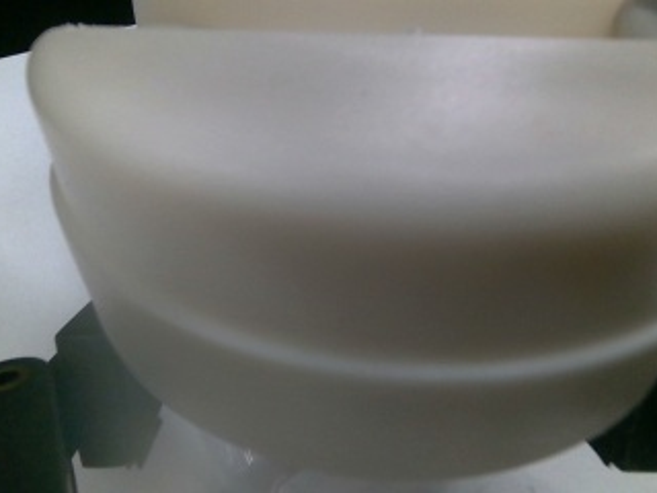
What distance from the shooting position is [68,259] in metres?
0.179

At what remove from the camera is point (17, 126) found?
0.263m

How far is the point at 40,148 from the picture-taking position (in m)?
0.243

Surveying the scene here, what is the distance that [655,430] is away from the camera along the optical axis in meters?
0.075

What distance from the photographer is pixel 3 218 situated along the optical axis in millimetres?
197

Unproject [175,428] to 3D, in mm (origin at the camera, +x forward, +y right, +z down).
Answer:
(128, -45, 53)

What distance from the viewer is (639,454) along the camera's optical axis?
0.075m

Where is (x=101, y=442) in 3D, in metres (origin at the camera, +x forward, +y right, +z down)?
(0.070, -0.037, 0.032)

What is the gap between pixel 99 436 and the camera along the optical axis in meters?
0.070

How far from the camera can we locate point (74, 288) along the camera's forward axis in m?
0.168

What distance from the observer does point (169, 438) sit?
126 mm

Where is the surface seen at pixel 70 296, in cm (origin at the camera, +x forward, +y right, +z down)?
(16.4, -9.8, 1.9)
